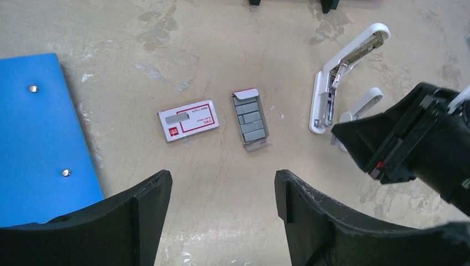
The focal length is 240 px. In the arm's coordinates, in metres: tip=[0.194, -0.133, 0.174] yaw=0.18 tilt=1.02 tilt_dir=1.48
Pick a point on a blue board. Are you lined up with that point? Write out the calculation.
Blue board: at (43, 144)
Spot straight below the gripper: (179, 171)
Gap right in the picture: about -0.136 m
Gap up in the picture: about 0.027 m
Picture right, in the arm's axes = (cos(yaw), sin(yaw)) = (cos(0.18), sin(0.18)) = (0.984, 0.179)
Picture up, in the arm's axes = (-sin(yaw), cos(yaw)) = (-0.179, 0.984)
Move = gap right * picture right + gap up * picture up = -0.136 * (0.984, 0.179) + 0.027 * (-0.179, 0.984) = (-0.139, 0.002) m
Goal = tip + move = (0.194, -0.133) + (-0.139, 0.002) = (0.055, -0.131) m
Distance to move = sqrt((-0.139)^2 + 0.002^2) = 0.139 m
Lined up (within 0.02 m)? 0.139 >= 0.02, so no
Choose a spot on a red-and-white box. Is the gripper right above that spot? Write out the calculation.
Red-and-white box: at (190, 119)
Spot straight below the gripper: (179, 171)
Gap right in the picture: about 0.008 m
Gap up in the picture: about 0.064 m
Picture right, in the arm's axes = (cos(yaw), sin(yaw)) = (cos(0.18), sin(0.18)) = (0.984, 0.179)
Picture up, in the arm's axes = (-sin(yaw), cos(yaw)) = (-0.179, 0.984)
Move = gap right * picture right + gap up * picture up = 0.008 * (0.984, 0.179) + 0.064 * (-0.179, 0.984) = (-0.004, 0.064) m
Goal = tip + move = (0.194, -0.133) + (-0.004, 0.064) = (0.190, -0.069) m
Distance to move = sqrt((-0.004)^2 + 0.064^2) = 0.064 m
Lined up (within 0.02 m)? 0.064 >= 0.02, so no
